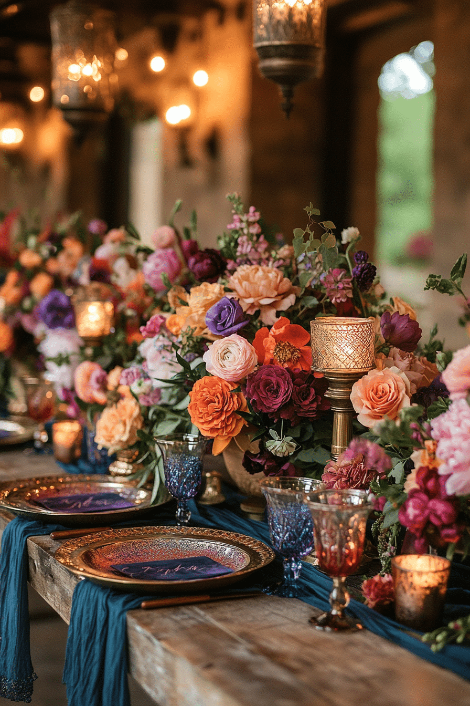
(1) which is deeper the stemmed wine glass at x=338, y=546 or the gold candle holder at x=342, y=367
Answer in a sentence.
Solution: Comparing how far the stemmed wine glass at x=338, y=546 and the gold candle holder at x=342, y=367 are from the camera, the farther is the gold candle holder.
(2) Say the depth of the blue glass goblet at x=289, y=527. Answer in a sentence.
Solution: The blue glass goblet at x=289, y=527 is at a depth of 1.72m.
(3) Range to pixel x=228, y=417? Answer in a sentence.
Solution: From the lens, pixel x=228, y=417 is about 1.96m away.
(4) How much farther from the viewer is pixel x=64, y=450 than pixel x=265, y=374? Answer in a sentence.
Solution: Pixel x=64, y=450 is farther from the camera than pixel x=265, y=374 by 0.64m.
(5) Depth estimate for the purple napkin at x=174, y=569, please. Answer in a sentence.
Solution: The estimated depth of the purple napkin at x=174, y=569 from the camera is 1.76m.
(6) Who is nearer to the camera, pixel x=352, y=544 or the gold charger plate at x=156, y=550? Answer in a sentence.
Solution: Of the gold charger plate at x=156, y=550 and pixel x=352, y=544, the one nearer the lens is pixel x=352, y=544.
